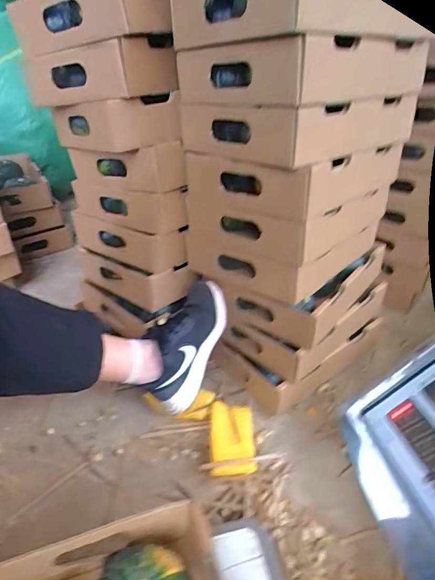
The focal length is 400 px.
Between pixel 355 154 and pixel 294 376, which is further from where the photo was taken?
pixel 294 376

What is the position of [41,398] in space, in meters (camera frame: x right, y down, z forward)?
(-0.312, 0.192, 0.710)

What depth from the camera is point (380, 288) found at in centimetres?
78.8

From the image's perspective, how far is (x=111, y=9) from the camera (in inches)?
18.55

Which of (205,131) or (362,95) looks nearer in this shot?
(362,95)

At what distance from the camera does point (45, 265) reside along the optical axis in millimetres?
1089

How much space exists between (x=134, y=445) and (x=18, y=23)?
0.644m

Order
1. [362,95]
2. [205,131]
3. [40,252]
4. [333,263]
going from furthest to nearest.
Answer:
[40,252] → [333,263] → [205,131] → [362,95]

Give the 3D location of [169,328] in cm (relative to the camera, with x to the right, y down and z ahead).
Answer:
(-7.9, 6.3, 66.2)

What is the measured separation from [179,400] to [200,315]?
14.5 cm

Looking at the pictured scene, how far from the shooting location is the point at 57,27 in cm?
56.2

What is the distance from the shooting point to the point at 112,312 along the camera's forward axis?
0.781 metres

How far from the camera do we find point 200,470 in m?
0.594

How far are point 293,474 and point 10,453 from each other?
17.30 inches

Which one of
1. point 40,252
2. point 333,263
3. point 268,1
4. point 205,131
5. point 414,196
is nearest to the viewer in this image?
point 268,1

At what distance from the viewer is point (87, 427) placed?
0.668 metres

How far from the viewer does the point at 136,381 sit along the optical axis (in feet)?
2.097

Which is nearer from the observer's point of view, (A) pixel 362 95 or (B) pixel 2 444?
(A) pixel 362 95

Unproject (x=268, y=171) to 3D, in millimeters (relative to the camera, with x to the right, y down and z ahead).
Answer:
(67, -155, 521)

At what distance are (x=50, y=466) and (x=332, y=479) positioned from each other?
0.430 meters

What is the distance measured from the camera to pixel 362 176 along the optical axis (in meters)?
0.615

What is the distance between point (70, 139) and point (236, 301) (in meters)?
0.392

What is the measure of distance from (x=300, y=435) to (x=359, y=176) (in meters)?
0.424
